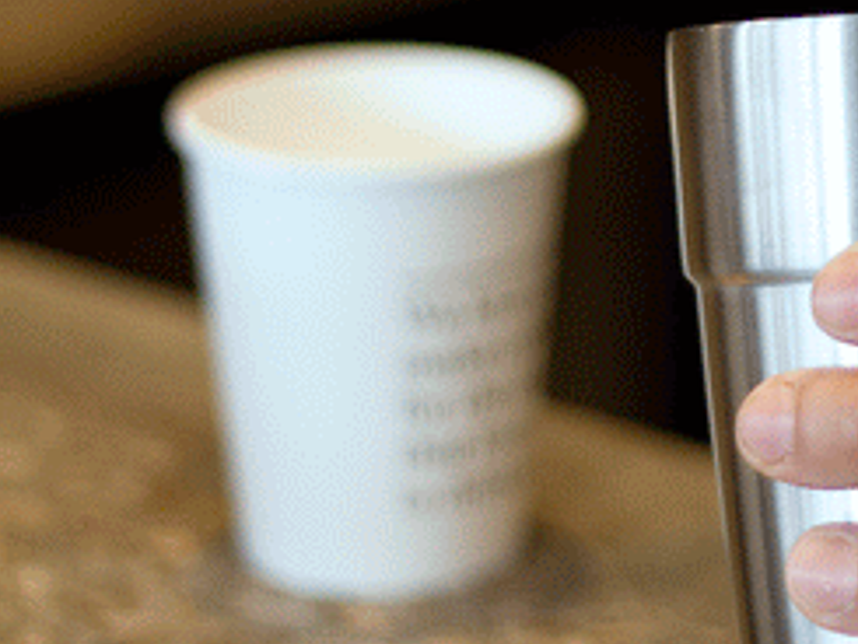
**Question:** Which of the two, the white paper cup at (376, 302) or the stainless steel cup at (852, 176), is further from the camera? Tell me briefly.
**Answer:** The white paper cup is further.

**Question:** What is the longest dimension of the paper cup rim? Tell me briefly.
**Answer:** It measures roughly 0.092 m.

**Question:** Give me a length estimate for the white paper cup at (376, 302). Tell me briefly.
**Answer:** Maybe 0.112 m.

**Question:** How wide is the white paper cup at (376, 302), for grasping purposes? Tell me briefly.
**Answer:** Approximately 0.070 m.

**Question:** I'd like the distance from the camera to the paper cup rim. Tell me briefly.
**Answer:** Roughly 0.727 m.

